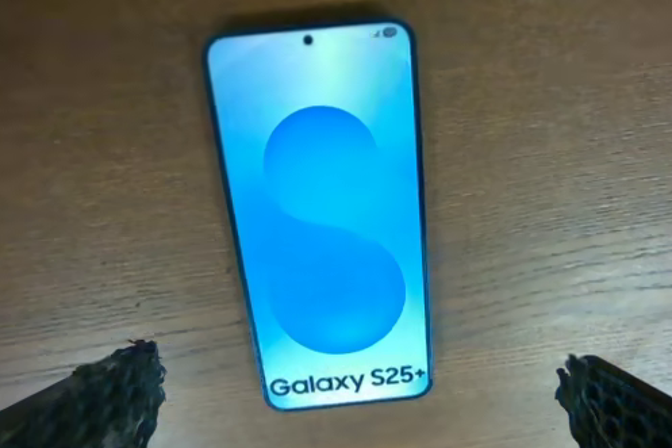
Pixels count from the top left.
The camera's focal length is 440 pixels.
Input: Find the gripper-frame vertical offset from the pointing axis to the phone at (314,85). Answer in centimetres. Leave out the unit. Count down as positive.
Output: -4.6
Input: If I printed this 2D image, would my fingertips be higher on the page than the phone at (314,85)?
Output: no
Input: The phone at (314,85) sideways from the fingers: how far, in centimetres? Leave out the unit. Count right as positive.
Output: -2.0
